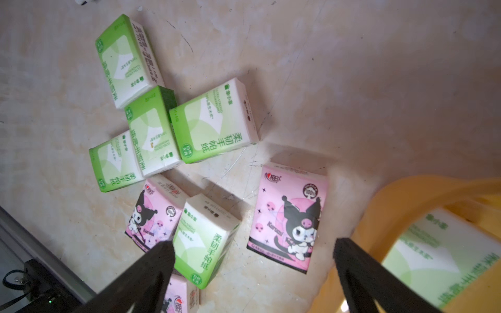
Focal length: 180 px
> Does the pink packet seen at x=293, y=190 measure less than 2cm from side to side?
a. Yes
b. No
b
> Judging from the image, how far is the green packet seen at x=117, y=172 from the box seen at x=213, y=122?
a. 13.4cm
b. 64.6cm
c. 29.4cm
a
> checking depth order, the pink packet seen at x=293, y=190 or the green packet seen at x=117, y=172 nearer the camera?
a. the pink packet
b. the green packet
a
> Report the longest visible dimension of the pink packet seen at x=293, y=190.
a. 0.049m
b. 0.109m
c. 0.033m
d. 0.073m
d
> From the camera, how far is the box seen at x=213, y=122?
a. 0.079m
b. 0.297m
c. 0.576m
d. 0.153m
d
